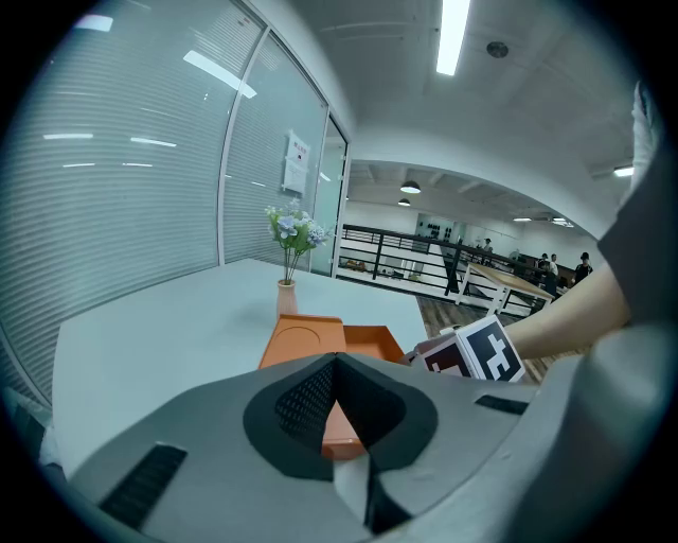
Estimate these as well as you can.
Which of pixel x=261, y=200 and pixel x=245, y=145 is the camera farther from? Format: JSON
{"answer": "pixel x=261, y=200"}
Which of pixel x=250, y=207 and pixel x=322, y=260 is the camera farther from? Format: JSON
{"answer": "pixel x=322, y=260"}
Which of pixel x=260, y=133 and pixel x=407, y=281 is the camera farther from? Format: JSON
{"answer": "pixel x=407, y=281"}
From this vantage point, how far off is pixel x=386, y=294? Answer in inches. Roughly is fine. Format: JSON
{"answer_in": 28}
